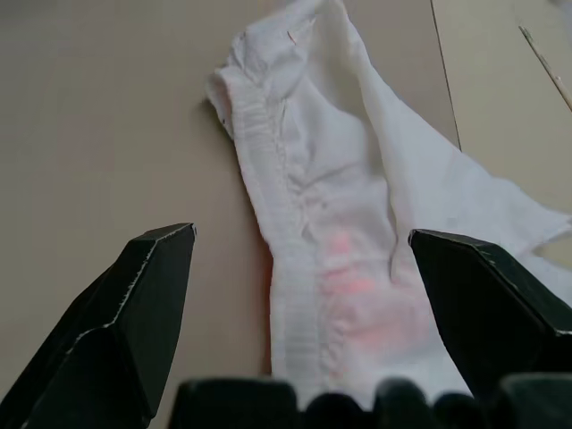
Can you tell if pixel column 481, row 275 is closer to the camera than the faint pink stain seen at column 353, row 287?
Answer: yes
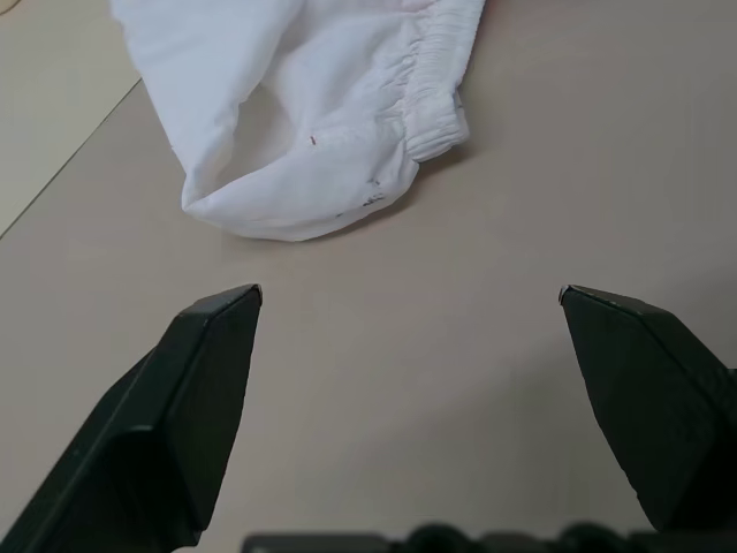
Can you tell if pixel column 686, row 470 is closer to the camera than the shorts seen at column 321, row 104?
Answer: yes
